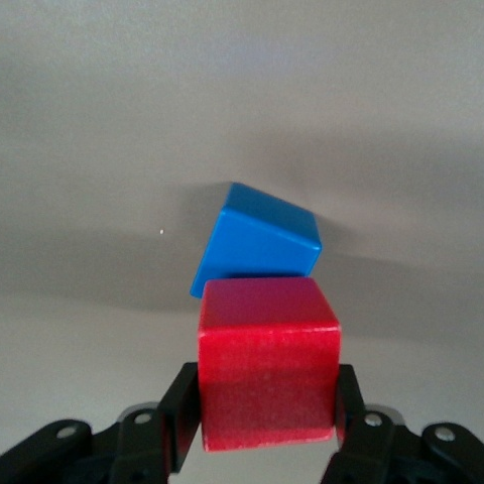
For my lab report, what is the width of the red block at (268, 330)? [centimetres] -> 4.9
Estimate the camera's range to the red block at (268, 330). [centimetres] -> 13.5
